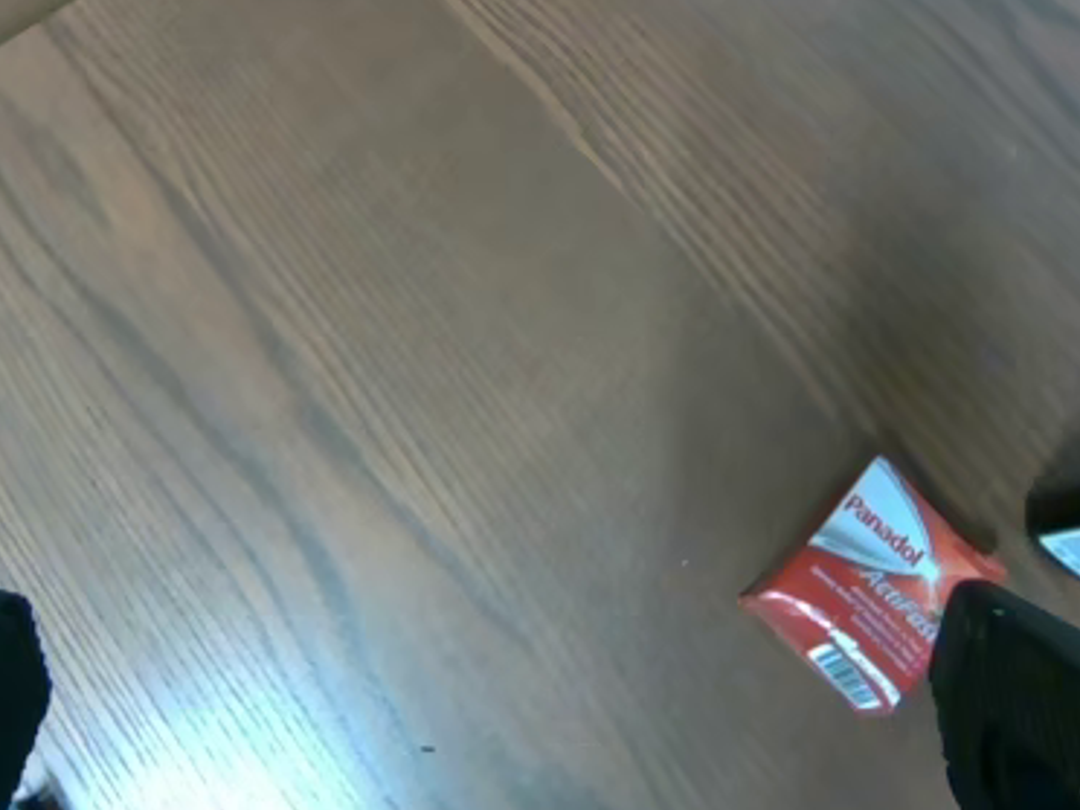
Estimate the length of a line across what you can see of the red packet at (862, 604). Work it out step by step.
Actual span ≈ 8.3 cm
Edge pixels: (810, 660), (942, 520)
Span in the image = sqrt((942 - 810)^2 + (660 - 520)^2) = 192 px
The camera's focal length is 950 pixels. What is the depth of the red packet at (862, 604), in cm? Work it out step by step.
Distance from the camera = focal length * actual span / span in the image = 950 * 8.3 / 192 = 41.1 cm
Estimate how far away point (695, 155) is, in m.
0.51
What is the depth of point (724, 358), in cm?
46.8
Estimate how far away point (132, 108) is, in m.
0.52
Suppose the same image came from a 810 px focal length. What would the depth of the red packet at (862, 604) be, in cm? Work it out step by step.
Distance from the camera = focal length * actual span / span in the image = 810 * 8.3 / 192 = 35.0 cm
